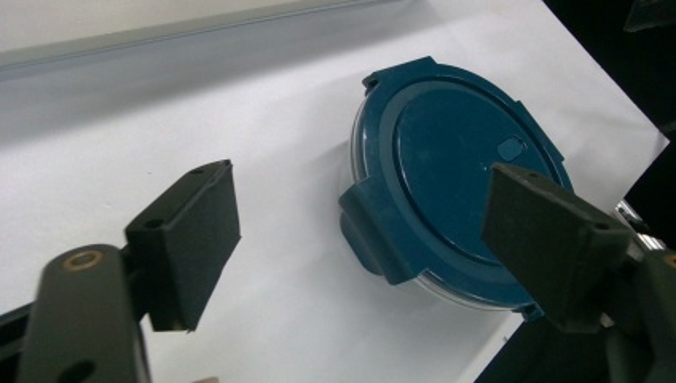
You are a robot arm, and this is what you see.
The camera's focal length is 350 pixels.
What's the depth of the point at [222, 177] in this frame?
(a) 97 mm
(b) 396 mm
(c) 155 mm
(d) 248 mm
(a)

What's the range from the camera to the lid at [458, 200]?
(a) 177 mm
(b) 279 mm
(a)

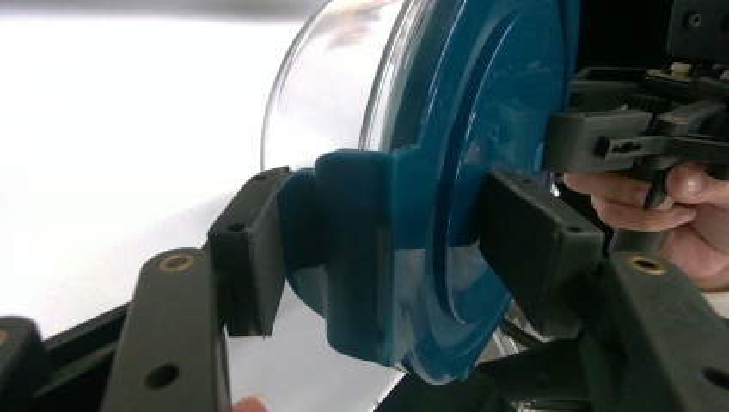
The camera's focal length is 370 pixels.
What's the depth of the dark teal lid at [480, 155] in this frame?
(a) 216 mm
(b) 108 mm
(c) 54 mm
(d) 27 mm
(b)

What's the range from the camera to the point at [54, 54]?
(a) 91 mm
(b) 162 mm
(b)

